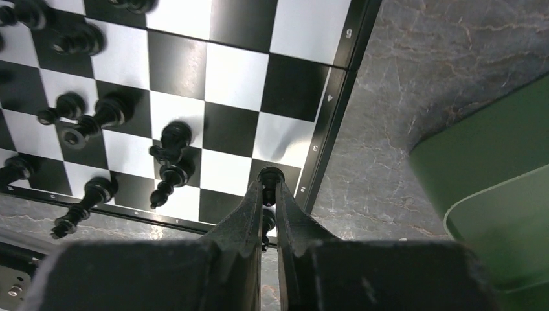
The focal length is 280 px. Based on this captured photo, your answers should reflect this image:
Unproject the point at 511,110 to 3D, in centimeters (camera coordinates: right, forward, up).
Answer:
(12.5, 14.6, 2.4)

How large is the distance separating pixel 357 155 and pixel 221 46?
4.32 inches

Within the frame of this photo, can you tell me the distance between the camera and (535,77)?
15.2 centimetres

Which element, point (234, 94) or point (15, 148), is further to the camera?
point (15, 148)

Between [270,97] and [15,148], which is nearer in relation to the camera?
[270,97]

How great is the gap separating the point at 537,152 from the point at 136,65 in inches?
7.72

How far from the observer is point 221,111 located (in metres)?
0.16

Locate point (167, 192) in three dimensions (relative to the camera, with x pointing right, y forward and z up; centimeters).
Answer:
(-6.3, 16.5, -2.1)

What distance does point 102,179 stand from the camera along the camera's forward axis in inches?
7.61

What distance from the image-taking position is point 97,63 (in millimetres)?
152

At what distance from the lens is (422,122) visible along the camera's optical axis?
0.17 meters

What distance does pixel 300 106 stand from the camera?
0.15m

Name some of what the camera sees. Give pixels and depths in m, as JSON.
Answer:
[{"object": "board", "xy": [233, 72], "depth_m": 0.148}]

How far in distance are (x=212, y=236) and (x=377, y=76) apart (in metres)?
0.13

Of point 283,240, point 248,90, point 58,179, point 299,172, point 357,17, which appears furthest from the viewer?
point 58,179

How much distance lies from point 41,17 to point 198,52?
7.8 cm

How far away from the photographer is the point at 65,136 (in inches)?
5.21

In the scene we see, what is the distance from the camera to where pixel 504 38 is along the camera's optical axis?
14.4 centimetres
